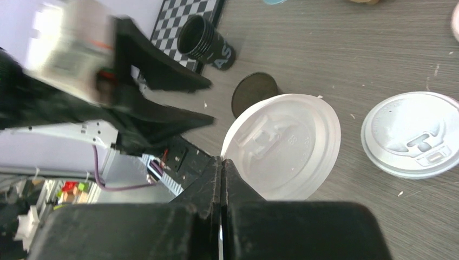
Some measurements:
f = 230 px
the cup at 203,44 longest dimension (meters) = 0.13
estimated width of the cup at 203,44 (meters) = 0.07
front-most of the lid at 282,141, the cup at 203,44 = lid
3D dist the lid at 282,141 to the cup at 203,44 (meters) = 0.36
